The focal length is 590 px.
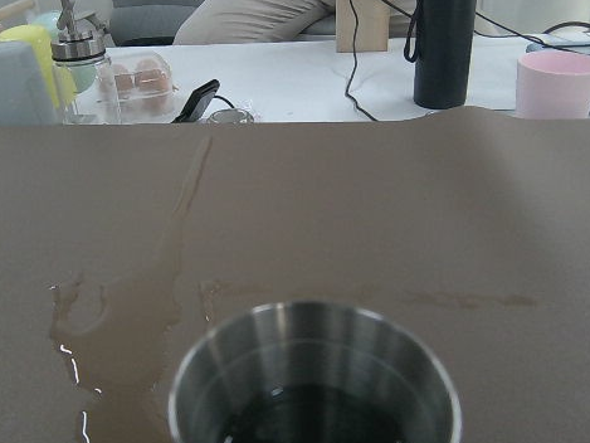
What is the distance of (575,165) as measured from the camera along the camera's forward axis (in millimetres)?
423

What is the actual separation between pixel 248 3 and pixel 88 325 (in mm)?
1116

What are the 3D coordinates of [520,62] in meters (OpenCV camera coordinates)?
(0.215, -0.153, 0.570)

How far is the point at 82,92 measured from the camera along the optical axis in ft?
1.830

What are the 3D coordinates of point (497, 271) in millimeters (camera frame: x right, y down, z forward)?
(107, 26, 322)

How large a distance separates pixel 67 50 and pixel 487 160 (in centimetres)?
39.2

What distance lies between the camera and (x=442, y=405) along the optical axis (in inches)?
4.11

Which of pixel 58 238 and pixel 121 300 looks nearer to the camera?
pixel 121 300

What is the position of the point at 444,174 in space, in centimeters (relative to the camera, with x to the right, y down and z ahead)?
(10.5, -3.3, 41.8)

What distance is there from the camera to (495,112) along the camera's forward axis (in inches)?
19.33

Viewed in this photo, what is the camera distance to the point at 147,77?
815 millimetres

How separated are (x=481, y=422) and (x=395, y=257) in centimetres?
11.3

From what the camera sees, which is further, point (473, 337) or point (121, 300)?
point (121, 300)

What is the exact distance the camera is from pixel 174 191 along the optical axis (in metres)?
0.407

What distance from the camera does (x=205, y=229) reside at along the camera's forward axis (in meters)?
0.364

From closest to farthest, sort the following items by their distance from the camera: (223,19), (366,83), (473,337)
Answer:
(473,337), (366,83), (223,19)

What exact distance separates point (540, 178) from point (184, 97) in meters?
0.613

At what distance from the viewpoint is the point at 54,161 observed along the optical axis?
0.456 metres

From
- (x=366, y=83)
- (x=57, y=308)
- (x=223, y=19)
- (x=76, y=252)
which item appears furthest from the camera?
(x=223, y=19)

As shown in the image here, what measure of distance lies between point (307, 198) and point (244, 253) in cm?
7.4

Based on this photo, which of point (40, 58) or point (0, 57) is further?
point (40, 58)

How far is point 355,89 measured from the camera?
2.920 ft

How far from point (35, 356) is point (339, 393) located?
0.649ft
